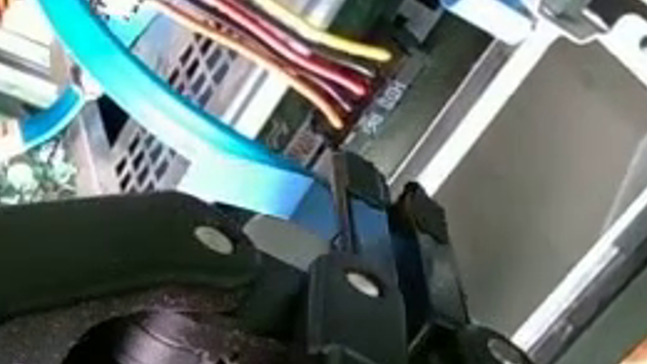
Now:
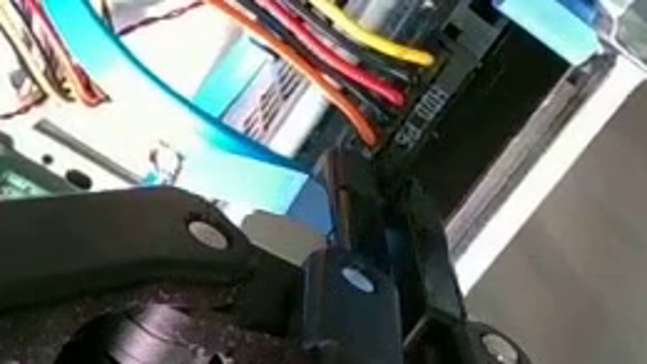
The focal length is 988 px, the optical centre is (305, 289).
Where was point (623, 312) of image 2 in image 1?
[515, 175]
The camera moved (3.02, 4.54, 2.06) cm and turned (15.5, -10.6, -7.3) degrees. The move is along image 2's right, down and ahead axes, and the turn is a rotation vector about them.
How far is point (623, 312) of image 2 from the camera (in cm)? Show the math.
Same point in image 1: (515, 175)
Lens distortion: small
With the camera's turn undone = (515, 175) rotated by (-15.5, 10.6, 7.3) degrees = (716, 487)
Parallax in y = 487 - 312 = 175 px
Pixels from centre = 487 - 289 = 198 px
Depth = (focal length * move down - pixels from centre * move ahead) / parallax = (988 * 4.54 - 198 * 2.06) / 175 = (4485.52 - 407.88) / 175 = 4077.64 / 175 = 23.3 cm
